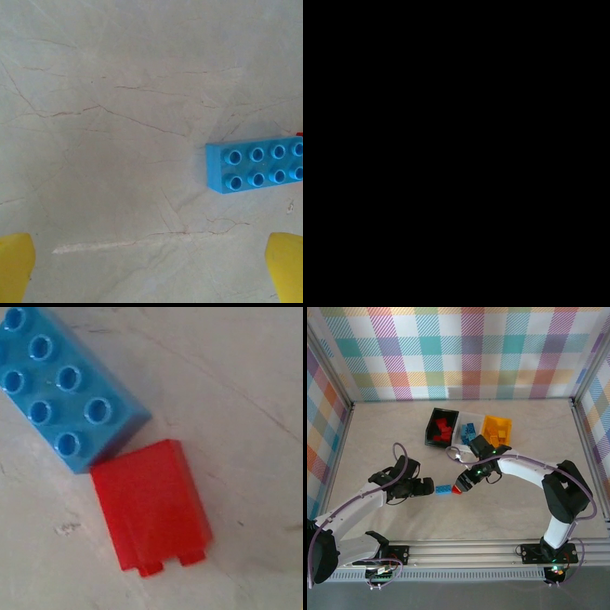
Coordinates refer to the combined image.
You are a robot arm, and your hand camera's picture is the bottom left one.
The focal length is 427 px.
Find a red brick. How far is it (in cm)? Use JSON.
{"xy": [150, 505], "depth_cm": 14.3}
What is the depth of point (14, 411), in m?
0.181
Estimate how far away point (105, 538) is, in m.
0.166
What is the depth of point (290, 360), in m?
0.142
